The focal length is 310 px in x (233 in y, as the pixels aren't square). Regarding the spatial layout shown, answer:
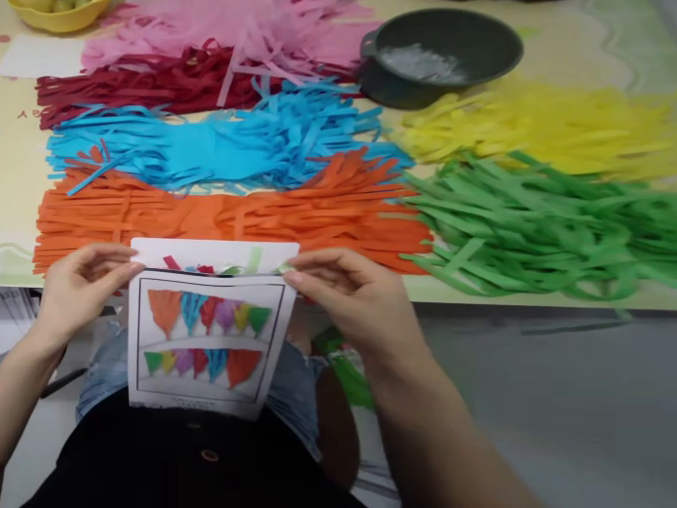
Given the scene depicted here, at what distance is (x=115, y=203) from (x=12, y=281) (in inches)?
7.53

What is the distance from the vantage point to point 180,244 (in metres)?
0.27

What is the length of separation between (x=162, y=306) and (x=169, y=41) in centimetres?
50.8

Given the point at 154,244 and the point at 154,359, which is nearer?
the point at 154,244

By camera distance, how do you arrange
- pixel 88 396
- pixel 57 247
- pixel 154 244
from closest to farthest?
pixel 154 244 < pixel 57 247 < pixel 88 396

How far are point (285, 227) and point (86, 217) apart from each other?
241 mm

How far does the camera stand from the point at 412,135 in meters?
0.53

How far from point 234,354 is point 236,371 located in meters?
0.03

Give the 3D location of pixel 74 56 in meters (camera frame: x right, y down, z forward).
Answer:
(-0.357, -0.440, 0.380)

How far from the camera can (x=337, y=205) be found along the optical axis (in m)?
0.43

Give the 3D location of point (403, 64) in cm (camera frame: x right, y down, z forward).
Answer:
(7.8, -34.1, 56.1)

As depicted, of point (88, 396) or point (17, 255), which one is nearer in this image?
point (17, 255)

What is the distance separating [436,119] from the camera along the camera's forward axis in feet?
1.75

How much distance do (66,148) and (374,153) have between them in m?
0.40

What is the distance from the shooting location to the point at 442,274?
49.5 centimetres

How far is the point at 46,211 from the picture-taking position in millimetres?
296

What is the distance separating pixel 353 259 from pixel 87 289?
0.22m

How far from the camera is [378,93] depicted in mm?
544

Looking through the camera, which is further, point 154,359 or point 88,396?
point 88,396

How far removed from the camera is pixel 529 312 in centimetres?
110.0

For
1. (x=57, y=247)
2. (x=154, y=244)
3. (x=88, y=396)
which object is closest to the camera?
(x=154, y=244)

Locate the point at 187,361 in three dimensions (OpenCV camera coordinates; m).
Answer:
(-0.128, 0.151, 0.311)

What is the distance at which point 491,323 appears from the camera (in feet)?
3.56
